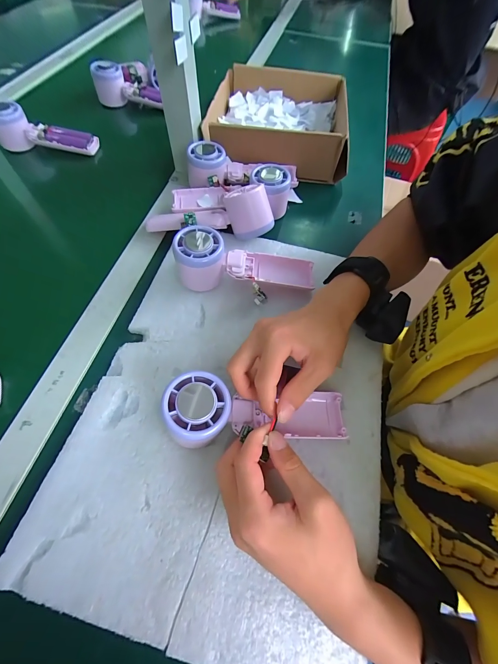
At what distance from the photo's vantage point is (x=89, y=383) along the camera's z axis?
0.299 meters

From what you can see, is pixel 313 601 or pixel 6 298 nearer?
pixel 313 601

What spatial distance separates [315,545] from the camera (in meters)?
0.181

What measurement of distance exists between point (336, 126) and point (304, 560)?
622mm

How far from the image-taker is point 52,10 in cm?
106.2

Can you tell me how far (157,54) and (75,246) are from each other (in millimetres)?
480

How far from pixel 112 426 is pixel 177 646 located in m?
0.169

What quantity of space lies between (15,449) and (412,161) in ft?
6.364

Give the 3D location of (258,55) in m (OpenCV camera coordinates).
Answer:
(0.027, -0.776, 0.806)

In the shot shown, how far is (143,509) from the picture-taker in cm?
24.0

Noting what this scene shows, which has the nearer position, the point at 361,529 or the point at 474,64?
the point at 361,529

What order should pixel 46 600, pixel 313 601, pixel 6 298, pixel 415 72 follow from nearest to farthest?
pixel 313 601, pixel 46 600, pixel 6 298, pixel 415 72

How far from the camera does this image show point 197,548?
0.748 ft

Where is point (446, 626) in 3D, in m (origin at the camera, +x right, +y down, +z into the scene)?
(0.138, 0.205, 0.200)

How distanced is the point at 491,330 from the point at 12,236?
0.861 meters

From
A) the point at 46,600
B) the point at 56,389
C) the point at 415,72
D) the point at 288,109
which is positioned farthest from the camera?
the point at 415,72

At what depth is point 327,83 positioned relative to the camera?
0.517 meters

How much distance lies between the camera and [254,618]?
0.683ft

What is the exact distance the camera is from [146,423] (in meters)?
0.274

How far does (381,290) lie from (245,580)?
28.4 cm

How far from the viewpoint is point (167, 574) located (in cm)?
21.9

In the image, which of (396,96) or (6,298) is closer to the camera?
(6,298)

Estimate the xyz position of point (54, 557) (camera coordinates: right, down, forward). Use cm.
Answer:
(-15.0, 17.4, 22.1)
